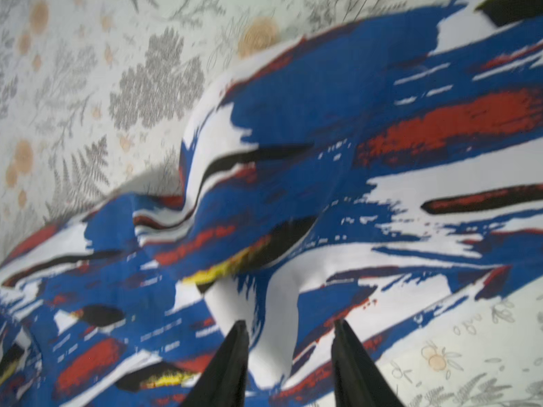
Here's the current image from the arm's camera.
> Relative to the gripper, how far over to the left or right is the fabric at (402, 172) in cm? A rough figure will do. Count right as positive.
8
> Is the fabric at (402, 172) beyond where the jaws end up after a 14 cm advance along their pointing direction?
No.
